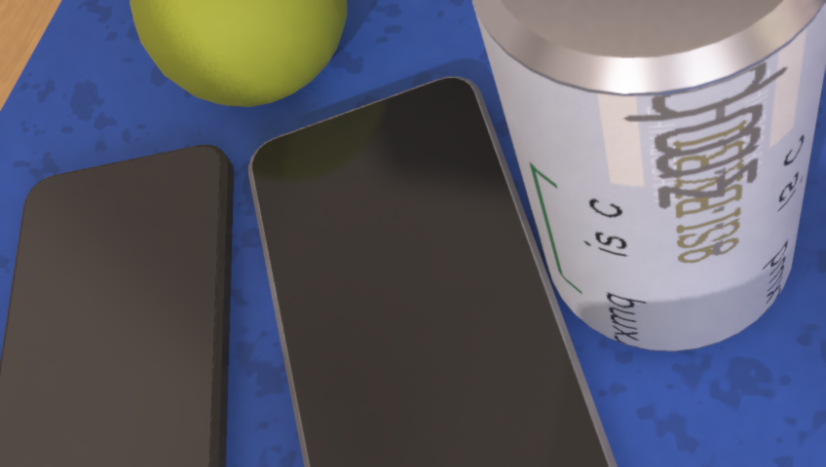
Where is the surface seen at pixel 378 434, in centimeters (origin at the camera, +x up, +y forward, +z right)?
(-5.3, 26.8, -0.9)

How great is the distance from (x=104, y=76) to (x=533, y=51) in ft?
0.776

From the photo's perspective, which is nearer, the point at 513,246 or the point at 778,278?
the point at 778,278

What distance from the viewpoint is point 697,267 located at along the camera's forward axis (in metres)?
0.222

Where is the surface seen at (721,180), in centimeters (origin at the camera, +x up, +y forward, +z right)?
(1.0, 19.3, 5.9)

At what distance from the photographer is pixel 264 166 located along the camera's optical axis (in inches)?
12.60

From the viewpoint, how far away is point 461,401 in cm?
26.6

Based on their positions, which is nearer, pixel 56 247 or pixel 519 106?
pixel 519 106

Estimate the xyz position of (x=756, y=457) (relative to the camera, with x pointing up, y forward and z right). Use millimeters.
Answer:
(-55, 250, 85)

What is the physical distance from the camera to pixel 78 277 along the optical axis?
1.039 feet

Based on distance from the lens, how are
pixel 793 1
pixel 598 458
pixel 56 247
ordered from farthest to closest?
pixel 56 247
pixel 598 458
pixel 793 1

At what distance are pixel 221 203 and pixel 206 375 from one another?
5.7 cm

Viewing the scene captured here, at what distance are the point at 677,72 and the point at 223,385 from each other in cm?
17.3

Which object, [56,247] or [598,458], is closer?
[598,458]

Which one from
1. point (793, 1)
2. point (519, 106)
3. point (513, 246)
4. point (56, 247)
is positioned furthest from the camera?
point (56, 247)

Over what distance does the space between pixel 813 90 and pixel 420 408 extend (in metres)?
0.130

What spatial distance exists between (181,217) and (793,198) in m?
0.184

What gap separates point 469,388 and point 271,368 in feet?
0.203

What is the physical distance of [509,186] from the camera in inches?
11.61

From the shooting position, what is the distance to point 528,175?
22.2 cm

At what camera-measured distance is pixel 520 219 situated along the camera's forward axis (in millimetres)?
289

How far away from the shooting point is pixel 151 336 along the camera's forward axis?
30.0 cm

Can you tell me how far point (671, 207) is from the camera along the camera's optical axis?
19.9cm
